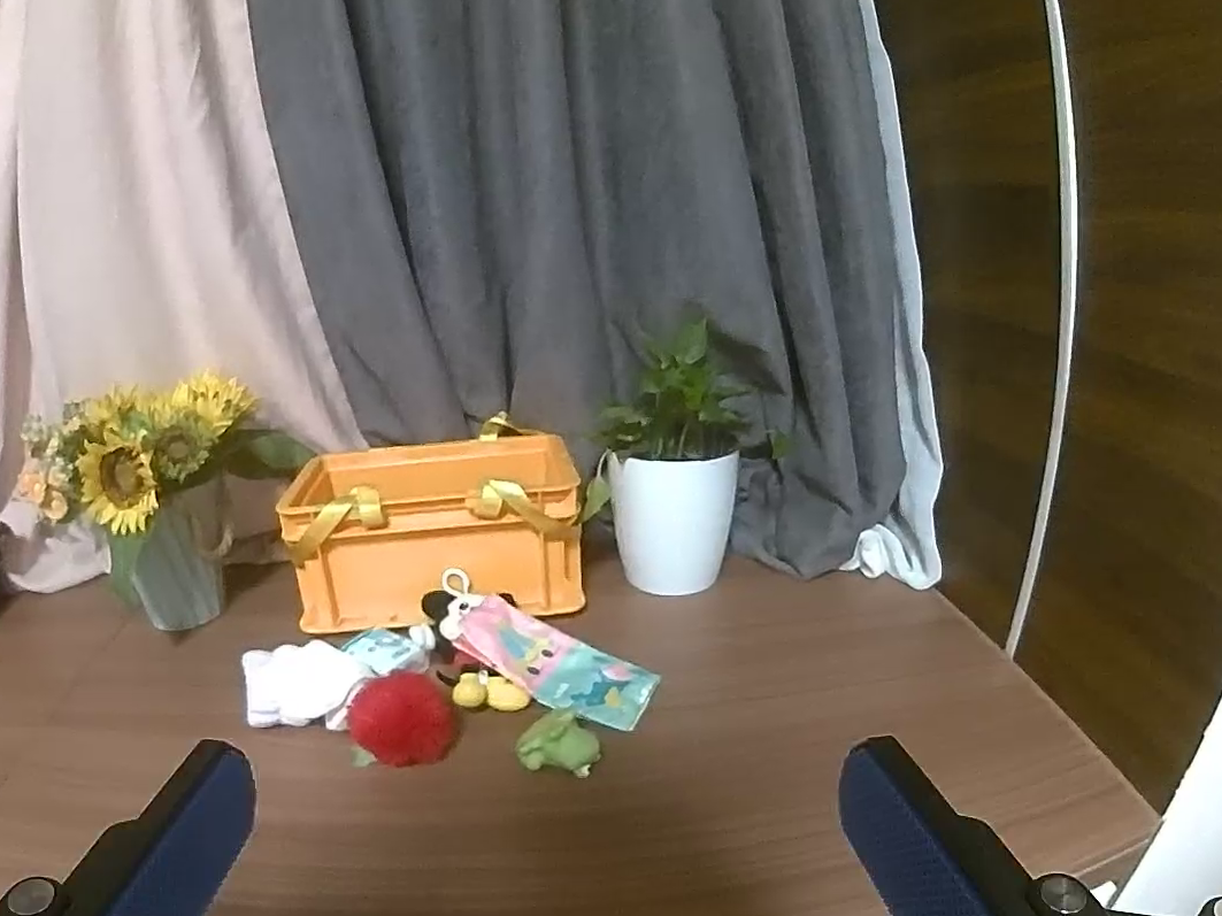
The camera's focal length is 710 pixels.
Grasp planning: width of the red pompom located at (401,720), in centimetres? About 8.0 cm, judging by the image.
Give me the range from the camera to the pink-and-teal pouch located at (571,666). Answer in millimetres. Its depth is about 595 mm.
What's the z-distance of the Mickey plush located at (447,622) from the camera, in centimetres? Looks like 63.5 cm.
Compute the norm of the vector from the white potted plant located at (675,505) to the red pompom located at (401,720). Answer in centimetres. About 34.4 cm apart.
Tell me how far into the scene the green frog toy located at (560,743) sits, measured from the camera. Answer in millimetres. Its depth is about 497 mm.
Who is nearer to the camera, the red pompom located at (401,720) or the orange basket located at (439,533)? Closer: the red pompom
